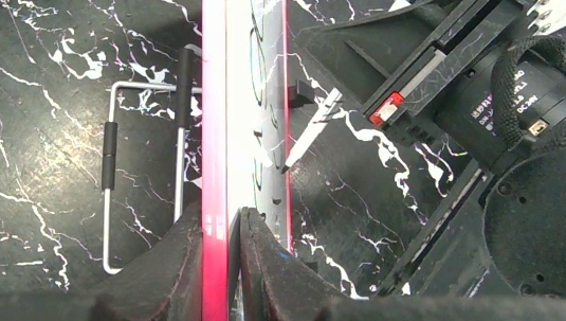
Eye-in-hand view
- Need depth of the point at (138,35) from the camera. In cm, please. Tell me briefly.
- Close to 37 cm.
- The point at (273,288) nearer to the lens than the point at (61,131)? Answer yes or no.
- Yes.
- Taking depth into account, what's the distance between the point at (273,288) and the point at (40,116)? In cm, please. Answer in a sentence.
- My estimate is 32 cm.
